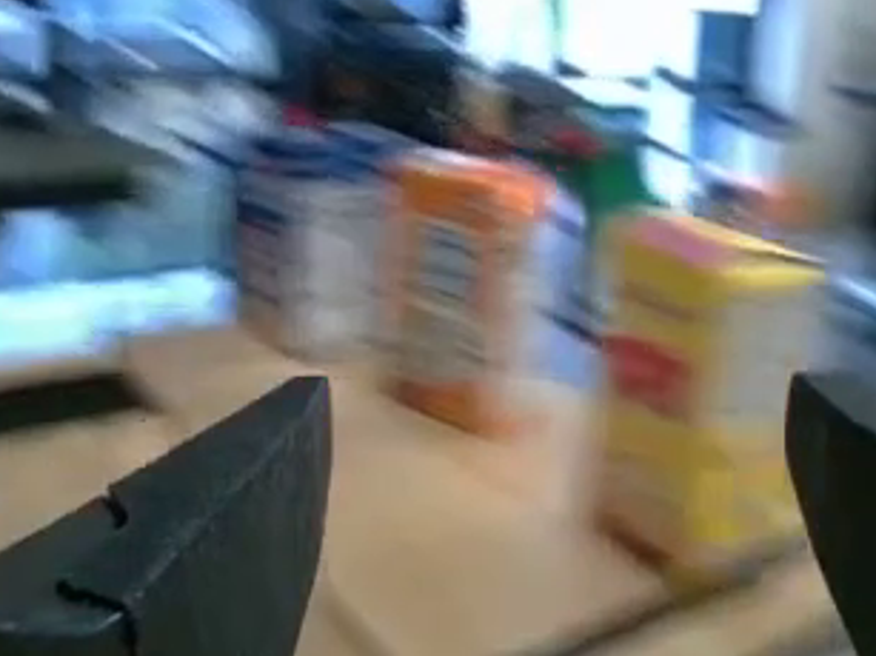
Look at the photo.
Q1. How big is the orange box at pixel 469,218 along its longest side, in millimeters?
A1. about 131 millimeters

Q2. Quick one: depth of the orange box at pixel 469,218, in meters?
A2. about 0.436 meters

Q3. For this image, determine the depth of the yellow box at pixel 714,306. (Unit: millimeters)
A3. about 302 millimeters

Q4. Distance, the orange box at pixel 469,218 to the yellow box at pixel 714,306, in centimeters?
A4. about 16.1 centimeters

